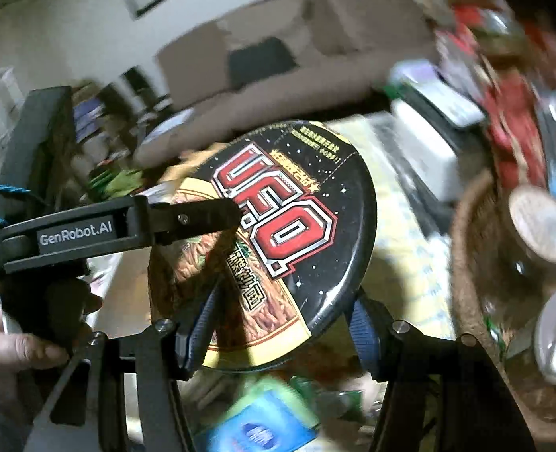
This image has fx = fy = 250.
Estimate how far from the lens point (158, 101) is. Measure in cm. 142.8 cm
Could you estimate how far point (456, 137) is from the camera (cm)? 22.5 cm
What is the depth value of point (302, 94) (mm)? 907 mm
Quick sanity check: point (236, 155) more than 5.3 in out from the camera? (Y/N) Y
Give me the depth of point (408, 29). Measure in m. 0.925 m
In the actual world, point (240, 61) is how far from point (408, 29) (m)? 1.011 m
